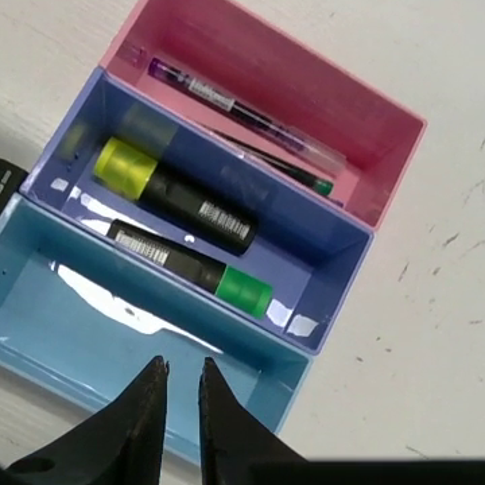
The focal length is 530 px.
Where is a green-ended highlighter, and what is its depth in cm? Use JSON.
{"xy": [233, 286], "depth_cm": 31.6}
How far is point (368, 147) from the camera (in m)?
0.331
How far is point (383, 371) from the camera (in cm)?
35.2
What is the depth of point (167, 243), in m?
0.315
